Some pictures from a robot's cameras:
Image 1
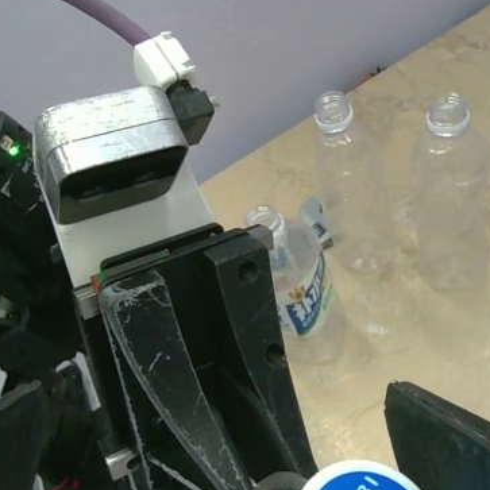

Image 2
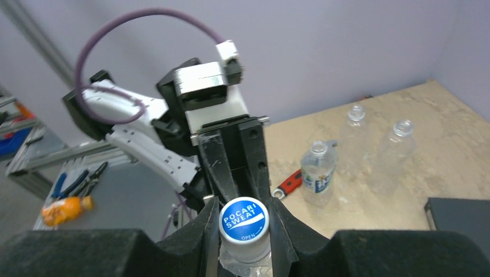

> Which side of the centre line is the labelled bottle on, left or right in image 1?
right
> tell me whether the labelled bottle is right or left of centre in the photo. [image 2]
right
